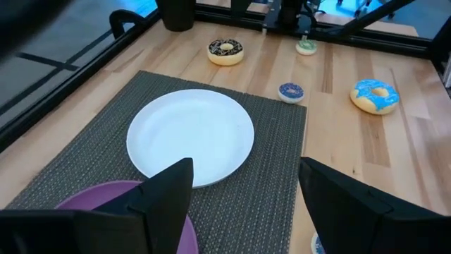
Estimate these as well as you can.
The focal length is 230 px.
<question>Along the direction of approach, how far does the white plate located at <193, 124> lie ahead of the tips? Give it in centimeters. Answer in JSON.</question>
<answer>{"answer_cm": 27.3}</answer>
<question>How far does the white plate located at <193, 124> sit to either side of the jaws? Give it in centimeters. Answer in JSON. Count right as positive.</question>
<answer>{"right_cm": -6.8}</answer>
